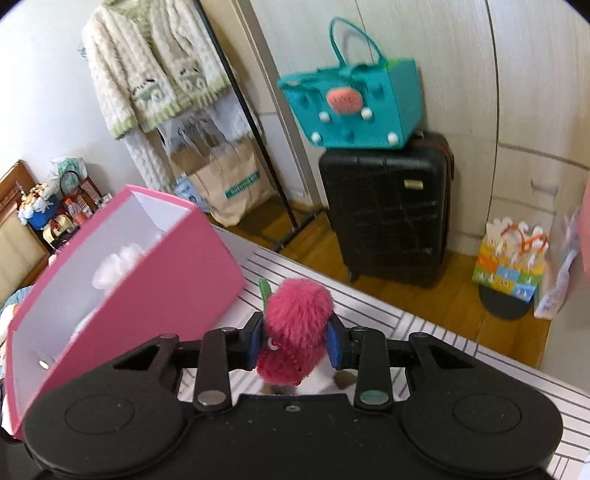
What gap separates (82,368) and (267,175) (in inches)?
50.79

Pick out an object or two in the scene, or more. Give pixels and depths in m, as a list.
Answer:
- pink box [155, 281]: 0.201 m
- black suitcase [391, 214]: 0.721 m
- colourful gift bag [511, 259]: 0.642 m
- fluffy robe [148, 74]: 0.747 m
- teal felt bag [354, 100]: 0.540 m
- red fuzzy strawberry plush [295, 325]: 0.124 m

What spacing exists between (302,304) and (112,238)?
33.7 cm

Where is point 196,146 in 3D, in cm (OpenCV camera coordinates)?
(-57.4, -66.3, 148.2)

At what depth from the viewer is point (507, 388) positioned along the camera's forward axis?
4.6 cm

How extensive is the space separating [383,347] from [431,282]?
969mm

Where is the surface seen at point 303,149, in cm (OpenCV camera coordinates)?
(5.2, -50.4, 122.3)

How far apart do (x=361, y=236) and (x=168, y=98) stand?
873 millimetres

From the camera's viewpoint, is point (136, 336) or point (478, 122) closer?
point (136, 336)

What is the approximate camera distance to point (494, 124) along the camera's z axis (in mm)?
529

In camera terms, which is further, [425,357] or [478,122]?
[478,122]

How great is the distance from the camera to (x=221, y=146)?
119.6 cm

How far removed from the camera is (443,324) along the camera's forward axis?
807 mm

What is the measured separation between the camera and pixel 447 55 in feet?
1.543

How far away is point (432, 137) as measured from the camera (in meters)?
0.628

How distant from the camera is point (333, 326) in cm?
11.8

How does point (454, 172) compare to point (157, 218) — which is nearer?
point (157, 218)

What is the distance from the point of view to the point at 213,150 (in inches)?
47.42
